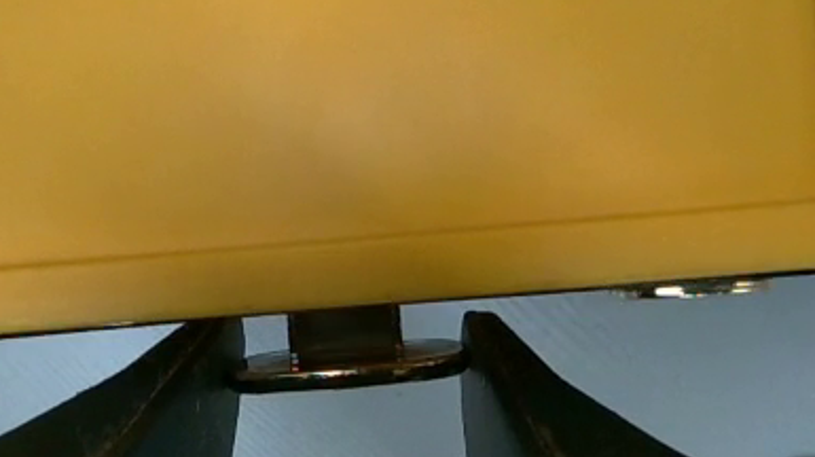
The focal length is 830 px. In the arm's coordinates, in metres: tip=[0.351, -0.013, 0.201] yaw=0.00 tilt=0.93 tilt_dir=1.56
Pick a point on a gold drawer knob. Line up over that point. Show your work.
Gold drawer knob: at (352, 362)
Where the gripper would land: (353, 327)
Error right in the image ≈ 0.001 m
Error up in the image ≈ -0.004 m
Image right, in the arm's axes = (cos(yaw), sin(yaw)) = (cos(0.00), sin(0.00)) = (1.000, 0.000)
Image up, in the arm's axes = (-sin(yaw), cos(yaw)) = (0.000, 1.000)
Move = error right × image right + error up × image up = 0.001 × (1.000, 0.000) + (-0.004) × (0.000, 1.000) = (0.001, -0.004) m
Goal = tip + move = (0.351, -0.013) + (0.001, -0.004) = (0.352, -0.017) m
Length of the move = √(0.001² + (-0.004)²) = 0.004 m
Lined up already (within 0.02 m)? 0.004 < 0.02, so yes
